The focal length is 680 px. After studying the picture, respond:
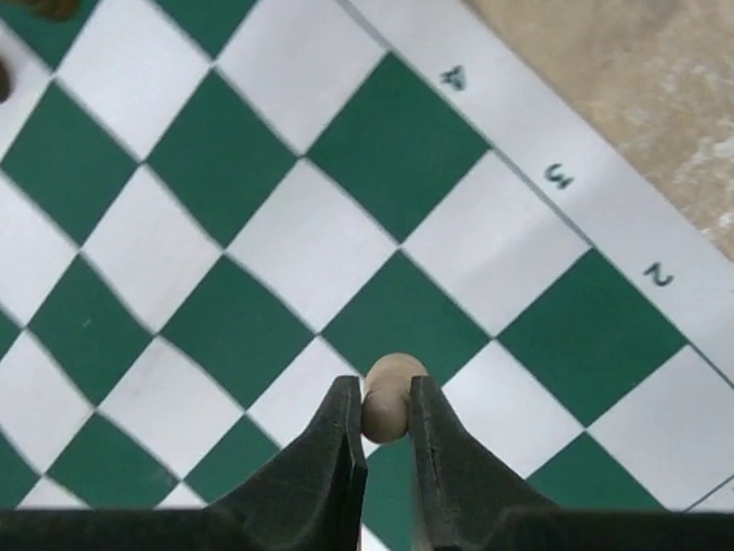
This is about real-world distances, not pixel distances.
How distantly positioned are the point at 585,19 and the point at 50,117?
6.16 inches

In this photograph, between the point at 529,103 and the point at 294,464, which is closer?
the point at 294,464

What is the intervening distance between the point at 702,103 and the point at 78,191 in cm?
17.9

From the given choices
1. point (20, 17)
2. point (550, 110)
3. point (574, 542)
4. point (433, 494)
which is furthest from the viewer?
point (20, 17)

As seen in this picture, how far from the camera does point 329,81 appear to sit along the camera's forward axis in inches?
7.34

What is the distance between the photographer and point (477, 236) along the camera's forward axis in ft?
0.604

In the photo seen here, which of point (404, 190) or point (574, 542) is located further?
point (404, 190)

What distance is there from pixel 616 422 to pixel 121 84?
0.172m

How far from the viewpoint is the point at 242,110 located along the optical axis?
0.638 feet

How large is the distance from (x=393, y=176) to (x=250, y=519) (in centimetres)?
12.8

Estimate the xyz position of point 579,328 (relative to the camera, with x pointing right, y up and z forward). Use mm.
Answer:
(58, -14, 182)

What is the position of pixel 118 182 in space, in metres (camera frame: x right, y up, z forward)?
(-0.075, 0.028, 0.209)

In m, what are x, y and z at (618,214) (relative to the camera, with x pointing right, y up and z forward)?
(0.065, 0.016, 0.174)

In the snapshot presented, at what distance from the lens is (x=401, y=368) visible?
0.155m

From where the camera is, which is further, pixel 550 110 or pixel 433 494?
pixel 550 110

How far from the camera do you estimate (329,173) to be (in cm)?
19.1

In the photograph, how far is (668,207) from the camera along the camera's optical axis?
0.558ft

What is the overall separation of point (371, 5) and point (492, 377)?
0.346ft

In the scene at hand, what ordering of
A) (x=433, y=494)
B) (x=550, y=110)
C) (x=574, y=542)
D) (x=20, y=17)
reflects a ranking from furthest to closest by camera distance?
(x=20, y=17) > (x=550, y=110) > (x=433, y=494) > (x=574, y=542)

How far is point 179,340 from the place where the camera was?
21.4cm

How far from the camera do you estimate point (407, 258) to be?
190mm

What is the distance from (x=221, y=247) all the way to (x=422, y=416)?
10.8 centimetres

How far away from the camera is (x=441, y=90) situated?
0.179 metres
